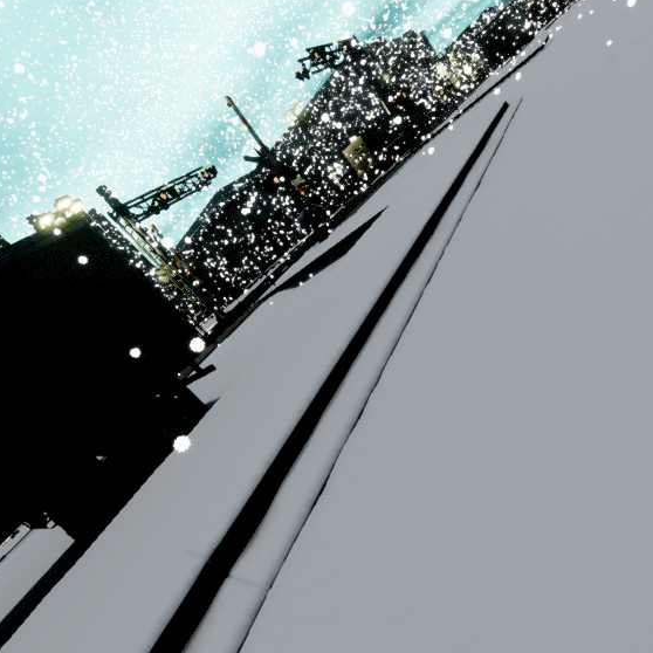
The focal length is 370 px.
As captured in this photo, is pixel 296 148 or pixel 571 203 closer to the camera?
pixel 571 203

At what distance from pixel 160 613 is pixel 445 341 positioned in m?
2.55

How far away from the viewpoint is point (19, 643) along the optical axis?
3216mm

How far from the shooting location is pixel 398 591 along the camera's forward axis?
1.52 m

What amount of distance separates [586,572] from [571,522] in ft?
0.56

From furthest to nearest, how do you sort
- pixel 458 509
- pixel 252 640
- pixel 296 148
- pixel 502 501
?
pixel 296 148
pixel 252 640
pixel 458 509
pixel 502 501

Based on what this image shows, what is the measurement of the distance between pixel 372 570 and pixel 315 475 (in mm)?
889

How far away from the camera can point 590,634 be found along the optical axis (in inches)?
40.4

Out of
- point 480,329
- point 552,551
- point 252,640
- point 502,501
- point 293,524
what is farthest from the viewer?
point 480,329

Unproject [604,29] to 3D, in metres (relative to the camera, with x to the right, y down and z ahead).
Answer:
(8.23, -8.75, 11.44)

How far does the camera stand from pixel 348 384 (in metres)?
3.32

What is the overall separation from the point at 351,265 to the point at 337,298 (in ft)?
5.91

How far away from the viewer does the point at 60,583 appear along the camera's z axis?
3794 mm

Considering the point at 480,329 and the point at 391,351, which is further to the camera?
the point at 391,351

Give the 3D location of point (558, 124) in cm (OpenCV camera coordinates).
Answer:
(368, -318, 606)

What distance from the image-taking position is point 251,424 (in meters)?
3.66

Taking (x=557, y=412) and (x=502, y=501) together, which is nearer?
(x=502, y=501)

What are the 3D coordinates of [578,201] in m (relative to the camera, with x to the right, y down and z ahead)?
(2.21, -1.08, 3.31)

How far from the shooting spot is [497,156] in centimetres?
734

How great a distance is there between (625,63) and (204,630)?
30.1ft

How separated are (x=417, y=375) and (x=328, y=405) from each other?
2.81ft

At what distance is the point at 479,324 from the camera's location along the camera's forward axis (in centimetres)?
280

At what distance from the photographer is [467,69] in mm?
9213
